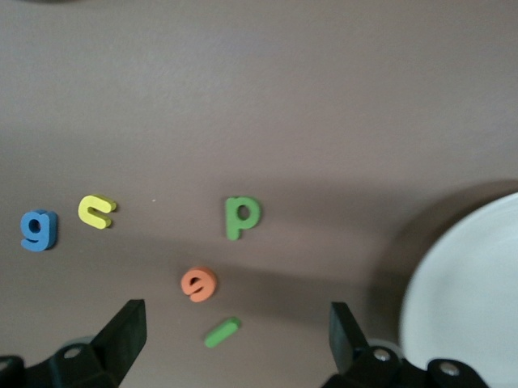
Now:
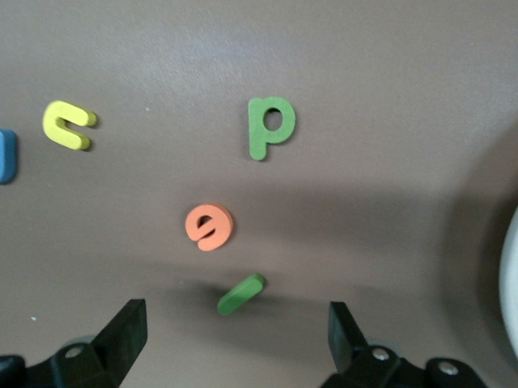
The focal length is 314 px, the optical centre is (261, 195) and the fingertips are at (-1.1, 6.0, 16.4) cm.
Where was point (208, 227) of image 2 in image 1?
[198, 285]
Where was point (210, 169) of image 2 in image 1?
[199, 244]
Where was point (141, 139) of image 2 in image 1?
[148, 221]
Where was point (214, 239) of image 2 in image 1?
[202, 294]
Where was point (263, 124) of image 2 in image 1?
[236, 216]
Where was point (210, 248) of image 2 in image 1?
[199, 300]
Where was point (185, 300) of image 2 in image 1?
[181, 336]
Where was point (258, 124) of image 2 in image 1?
[233, 216]
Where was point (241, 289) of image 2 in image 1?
[222, 328]
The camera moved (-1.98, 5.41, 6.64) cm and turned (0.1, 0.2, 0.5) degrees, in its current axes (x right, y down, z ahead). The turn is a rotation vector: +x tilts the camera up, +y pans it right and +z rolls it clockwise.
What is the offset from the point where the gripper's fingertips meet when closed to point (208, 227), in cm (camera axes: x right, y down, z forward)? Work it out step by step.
Match in image 1: (198, 285)
Lens distortion: small
With the camera's turn undone = (198, 285) rotated by (-0.1, -0.2, -0.5) degrees = (198, 286)
Shift in y = 286 - 227 = 59 px
Pixels from centre = 286 - 195 = 91 px
Depth = (focal length * move down - pixels from centre * move ahead) / shift = (314 * 5.41 - 91 * 6.64) / 59 = (1698.74 - 604.24) / 59 = 1094.5 / 59 = 18.6 cm
Right of the camera = (x - centre x) * depth / focal length = (208 - 261) * 18.6 / 314 = -3.1 cm
Down from the camera = (y - centre y) * depth / focal length = (227 - 195) * 18.6 / 314 = 1.9 cm
From the fingertips = (right, down, depth) - fingertips = (-3.1, 1.9, 18.6) - (-1.1, 6.0, 16.4) = (-2.0, -4.1, 2.2) cm
If I closed now, would that point be between the fingertips? no
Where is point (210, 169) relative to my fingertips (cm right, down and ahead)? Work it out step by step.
Match in image 1: (199, 244)
Lens distortion: small
With the camera's turn undone = (199, 244) rotated by (-0.1, -0.2, -0.5) degrees = (198, 245)
Shift in y = 245 - 169 = 76 px
Pixels from centre = 245 - 195 = 50 px
Depth = (focal length * move down - pixels from centre * move ahead) / shift = (314 * 5.41 - 50 * 6.64) / 76 = (1698.74 - 332) / 76 = 1366.74 / 76 = 18.0 cm
Right of the camera = (x - centre x) * depth / focal length = (210 - 261) * 18.0 / 314 = -2.9 cm
Down from the camera = (y - centre y) * depth / focal length = (169 - 195) * 18.0 / 314 = -1.5 cm
From the fingertips = (right, down, depth) - fingertips = (-2.9, -1.5, 18.0) - (-1.1, 6.0, 16.4) = (-1.8, -7.5, 1.6) cm
If I closed now, would that point be between the fingertips? no
